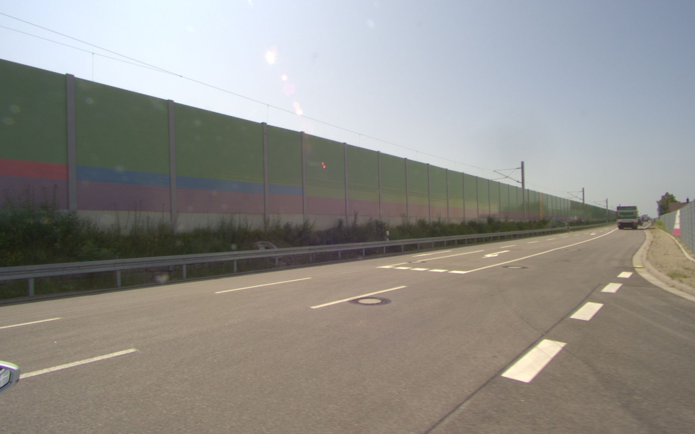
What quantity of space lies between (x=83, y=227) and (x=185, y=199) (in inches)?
155

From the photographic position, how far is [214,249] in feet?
51.4

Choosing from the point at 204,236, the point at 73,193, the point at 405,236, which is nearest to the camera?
the point at 73,193

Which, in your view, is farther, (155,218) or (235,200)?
(235,200)

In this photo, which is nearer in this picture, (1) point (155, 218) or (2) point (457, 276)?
(2) point (457, 276)

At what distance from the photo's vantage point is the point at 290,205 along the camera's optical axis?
810 inches

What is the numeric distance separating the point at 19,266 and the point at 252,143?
416 inches

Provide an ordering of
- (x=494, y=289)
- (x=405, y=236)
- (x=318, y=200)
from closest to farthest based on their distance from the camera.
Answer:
(x=494, y=289)
(x=318, y=200)
(x=405, y=236)

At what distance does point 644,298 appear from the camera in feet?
24.5

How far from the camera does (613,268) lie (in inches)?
503

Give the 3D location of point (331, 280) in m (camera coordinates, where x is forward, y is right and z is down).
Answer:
(10.29, -0.45, 1.70)

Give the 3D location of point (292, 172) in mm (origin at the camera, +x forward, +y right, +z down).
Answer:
(20783, -3053, -2381)

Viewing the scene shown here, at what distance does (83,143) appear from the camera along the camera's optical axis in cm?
1330

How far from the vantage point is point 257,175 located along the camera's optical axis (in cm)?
1896

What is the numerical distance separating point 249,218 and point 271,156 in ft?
11.4

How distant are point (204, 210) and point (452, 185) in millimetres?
26160

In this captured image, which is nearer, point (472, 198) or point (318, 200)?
point (318, 200)

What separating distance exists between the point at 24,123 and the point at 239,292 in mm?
9858

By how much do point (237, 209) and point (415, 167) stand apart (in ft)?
57.8

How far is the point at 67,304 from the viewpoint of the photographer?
7.86 meters

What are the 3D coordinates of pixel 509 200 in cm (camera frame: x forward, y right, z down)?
(5007, 2189, -209)

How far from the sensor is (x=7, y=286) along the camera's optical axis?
10069 millimetres

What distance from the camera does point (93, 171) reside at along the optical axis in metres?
13.5
